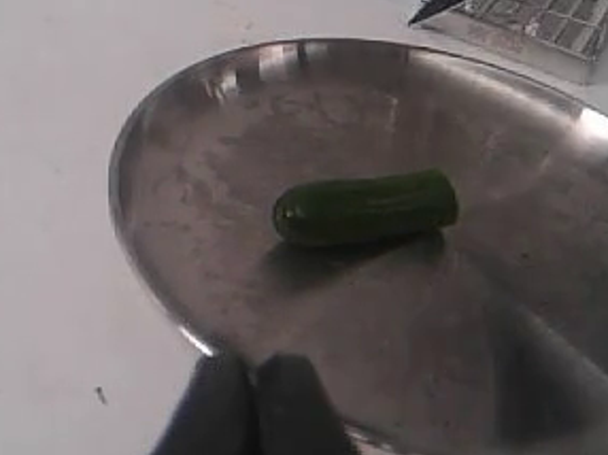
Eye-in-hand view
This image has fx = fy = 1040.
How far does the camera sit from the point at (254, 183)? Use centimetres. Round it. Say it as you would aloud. forty-three centimetres
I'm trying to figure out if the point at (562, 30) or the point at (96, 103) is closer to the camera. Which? the point at (96, 103)
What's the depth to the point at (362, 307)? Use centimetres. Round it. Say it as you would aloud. thirty-nine centimetres
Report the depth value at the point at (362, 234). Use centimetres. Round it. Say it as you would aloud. forty centimetres
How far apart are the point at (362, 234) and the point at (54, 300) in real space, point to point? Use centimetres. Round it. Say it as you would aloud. twelve centimetres
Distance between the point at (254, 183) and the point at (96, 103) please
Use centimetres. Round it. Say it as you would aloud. nine centimetres
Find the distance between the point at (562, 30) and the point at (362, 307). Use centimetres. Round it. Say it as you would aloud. twenty-eight centimetres
